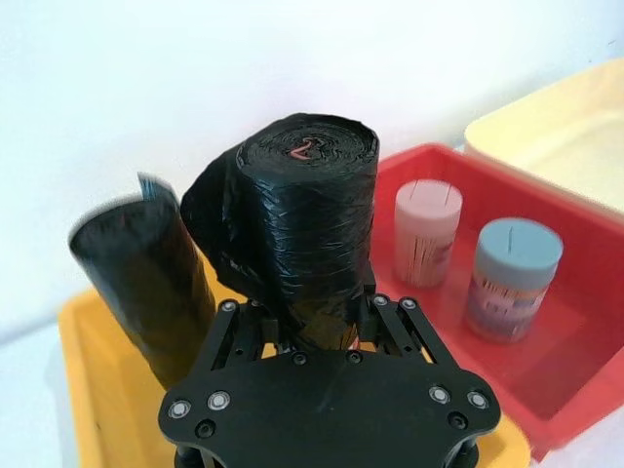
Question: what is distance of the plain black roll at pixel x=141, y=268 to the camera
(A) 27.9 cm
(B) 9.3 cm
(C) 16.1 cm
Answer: (C)

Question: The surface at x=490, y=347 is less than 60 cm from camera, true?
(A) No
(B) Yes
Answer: (B)

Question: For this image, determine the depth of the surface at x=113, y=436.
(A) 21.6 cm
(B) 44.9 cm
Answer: (A)

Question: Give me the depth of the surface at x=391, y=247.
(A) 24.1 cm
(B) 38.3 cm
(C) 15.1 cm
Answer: (B)

